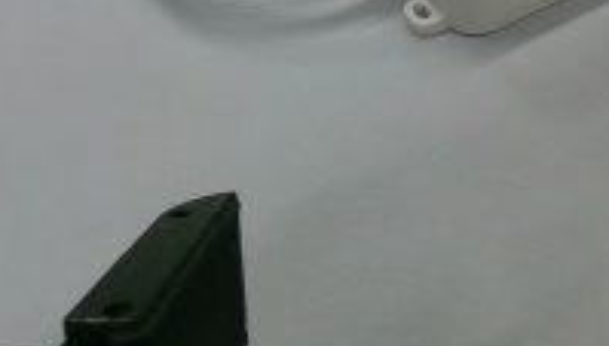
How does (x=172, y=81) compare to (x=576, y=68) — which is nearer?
(x=576, y=68)

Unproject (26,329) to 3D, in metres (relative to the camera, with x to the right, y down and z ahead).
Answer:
(-0.068, 0.039, 0.173)

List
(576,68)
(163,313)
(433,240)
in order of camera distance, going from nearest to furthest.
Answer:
(163,313) → (433,240) → (576,68)

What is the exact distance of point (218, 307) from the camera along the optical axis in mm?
90

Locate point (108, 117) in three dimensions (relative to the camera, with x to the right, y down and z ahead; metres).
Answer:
(-0.057, -0.016, 0.208)

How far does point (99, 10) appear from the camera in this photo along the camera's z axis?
0.238 meters

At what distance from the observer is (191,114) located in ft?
0.663

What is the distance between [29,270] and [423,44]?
0.126 meters

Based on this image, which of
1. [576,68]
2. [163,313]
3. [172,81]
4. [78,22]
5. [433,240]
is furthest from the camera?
[78,22]

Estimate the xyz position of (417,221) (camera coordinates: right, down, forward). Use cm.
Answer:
(2.9, 1.2, 16.5)

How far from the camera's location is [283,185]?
0.180m

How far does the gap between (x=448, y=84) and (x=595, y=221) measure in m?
0.058

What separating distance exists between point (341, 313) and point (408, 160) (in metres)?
0.046

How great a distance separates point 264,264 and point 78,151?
0.071m

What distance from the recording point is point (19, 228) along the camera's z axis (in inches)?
7.53

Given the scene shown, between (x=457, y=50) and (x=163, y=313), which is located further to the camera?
(x=457, y=50)

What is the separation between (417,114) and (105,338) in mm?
129

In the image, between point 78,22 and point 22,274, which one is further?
point 78,22

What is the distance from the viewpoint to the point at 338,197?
17.4 cm

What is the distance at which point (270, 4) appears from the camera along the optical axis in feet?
0.730

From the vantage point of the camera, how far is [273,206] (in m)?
0.177

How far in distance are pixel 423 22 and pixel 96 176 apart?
0.341 ft

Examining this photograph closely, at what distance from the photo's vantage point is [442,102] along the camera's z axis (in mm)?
184
